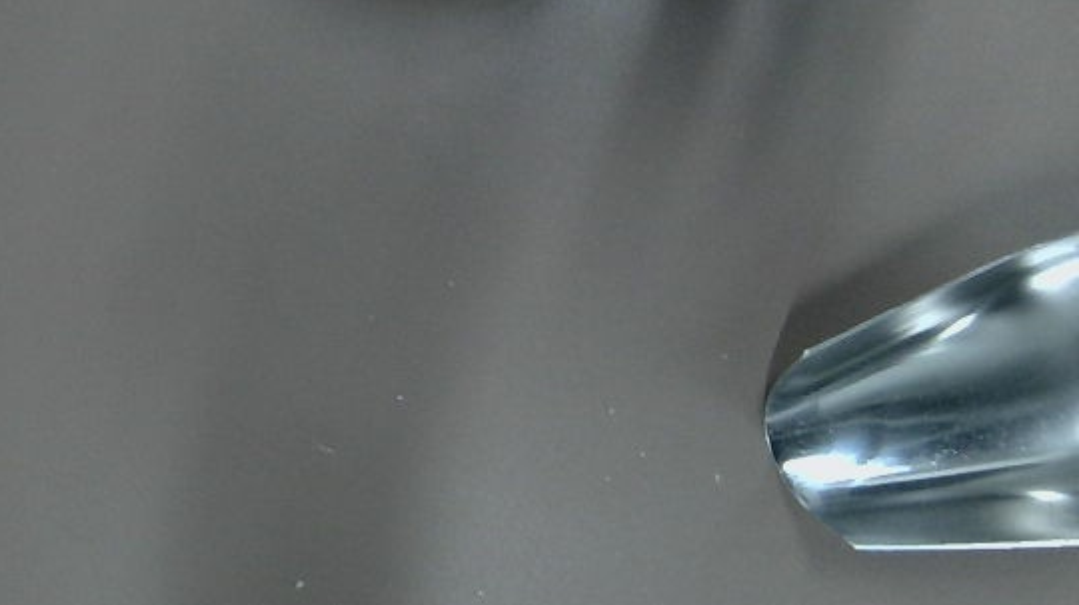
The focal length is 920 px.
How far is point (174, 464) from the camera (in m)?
0.330
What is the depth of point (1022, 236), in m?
0.316
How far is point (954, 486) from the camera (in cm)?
29.7
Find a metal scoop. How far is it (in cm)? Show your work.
Pixel: (926, 428)
Edge pixels: (922, 296), (922, 548)
Span in the image = 548 - 296 = 252 px
Actual span ≈ 8.2 cm
Distance from the camera = focal length × actual span / span in the image = 920 × 8.2 / 252 = 29.9 cm
